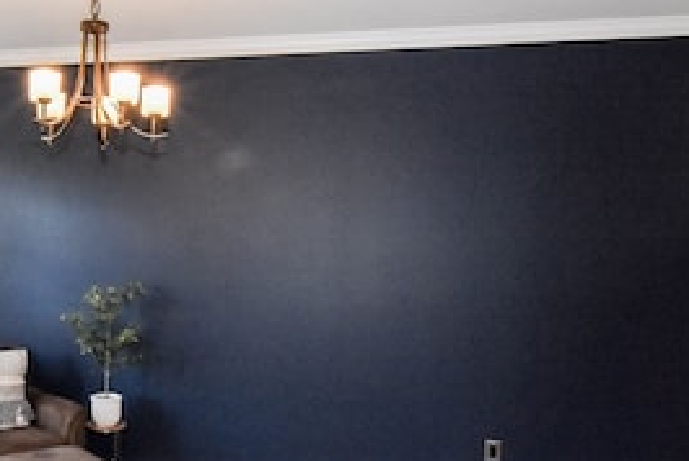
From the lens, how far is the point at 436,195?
4719 millimetres

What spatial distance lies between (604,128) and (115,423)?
3197mm

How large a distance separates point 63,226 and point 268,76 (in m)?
1.59

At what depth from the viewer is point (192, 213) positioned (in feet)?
15.4

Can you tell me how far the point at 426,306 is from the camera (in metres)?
4.69

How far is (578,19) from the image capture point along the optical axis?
15.2ft

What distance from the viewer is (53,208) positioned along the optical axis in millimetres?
4696

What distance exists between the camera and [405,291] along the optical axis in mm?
4697

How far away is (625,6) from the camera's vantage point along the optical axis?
4.43 meters

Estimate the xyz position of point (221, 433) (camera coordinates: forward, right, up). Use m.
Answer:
(4.66, -0.76, -1.25)

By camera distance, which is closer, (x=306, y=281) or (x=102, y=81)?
(x=102, y=81)

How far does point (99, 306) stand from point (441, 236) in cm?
203

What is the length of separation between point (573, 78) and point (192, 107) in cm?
216

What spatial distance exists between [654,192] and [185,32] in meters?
2.74

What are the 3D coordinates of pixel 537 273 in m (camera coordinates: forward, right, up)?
(4.72, 1.03, -0.25)

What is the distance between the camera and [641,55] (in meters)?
4.73

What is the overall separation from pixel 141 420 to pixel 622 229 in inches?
117

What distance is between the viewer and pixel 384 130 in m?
4.73

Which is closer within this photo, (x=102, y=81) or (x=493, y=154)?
(x=102, y=81)

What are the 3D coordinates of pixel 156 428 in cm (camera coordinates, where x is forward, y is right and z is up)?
(465, -117, -124)

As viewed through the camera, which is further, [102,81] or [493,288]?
[493,288]
